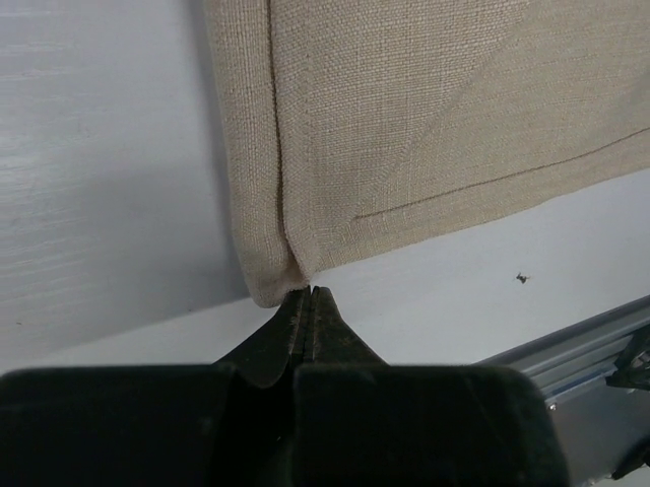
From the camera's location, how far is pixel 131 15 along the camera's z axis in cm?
9.0

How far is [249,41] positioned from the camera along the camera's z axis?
9.7 centimetres

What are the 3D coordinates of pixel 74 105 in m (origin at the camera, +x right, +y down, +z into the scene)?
(-0.061, -0.035, 0.095)

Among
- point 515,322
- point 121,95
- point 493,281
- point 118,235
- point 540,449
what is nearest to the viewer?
point 540,449

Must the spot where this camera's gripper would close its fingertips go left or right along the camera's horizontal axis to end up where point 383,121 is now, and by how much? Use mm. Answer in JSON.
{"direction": "right", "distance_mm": 23}

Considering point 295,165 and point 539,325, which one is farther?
point 539,325

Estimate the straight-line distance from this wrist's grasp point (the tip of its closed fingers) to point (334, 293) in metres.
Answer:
0.023

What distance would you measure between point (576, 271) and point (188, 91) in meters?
0.243

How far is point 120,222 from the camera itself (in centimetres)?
11.7

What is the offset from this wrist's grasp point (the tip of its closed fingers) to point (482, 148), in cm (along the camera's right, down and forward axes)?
(6.6, -5.6, 0.5)

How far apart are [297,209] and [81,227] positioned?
63 mm

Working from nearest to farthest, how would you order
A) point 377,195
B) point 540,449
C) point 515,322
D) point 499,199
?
point 540,449
point 377,195
point 499,199
point 515,322

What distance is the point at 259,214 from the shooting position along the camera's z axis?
5.01 inches

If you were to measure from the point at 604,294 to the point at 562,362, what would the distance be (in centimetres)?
7.3

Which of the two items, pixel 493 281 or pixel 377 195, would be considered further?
pixel 493 281

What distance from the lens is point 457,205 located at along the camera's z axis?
0.168 m

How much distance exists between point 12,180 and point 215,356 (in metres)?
0.096

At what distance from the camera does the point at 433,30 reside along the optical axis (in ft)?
0.369

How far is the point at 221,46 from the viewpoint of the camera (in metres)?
0.095

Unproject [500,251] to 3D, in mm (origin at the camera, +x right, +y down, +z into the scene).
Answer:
(87, 1, 200)

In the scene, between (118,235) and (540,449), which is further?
(118,235)

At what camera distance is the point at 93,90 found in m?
0.095

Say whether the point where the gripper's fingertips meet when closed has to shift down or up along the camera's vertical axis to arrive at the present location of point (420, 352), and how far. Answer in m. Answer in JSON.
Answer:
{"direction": "down", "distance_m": 0.043}

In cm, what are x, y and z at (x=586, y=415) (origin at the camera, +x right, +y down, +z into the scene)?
(28.8, 18.5, 43.8)

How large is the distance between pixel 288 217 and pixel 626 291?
0.291 metres

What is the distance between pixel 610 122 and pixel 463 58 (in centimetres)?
10.0

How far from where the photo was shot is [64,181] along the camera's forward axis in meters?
0.104
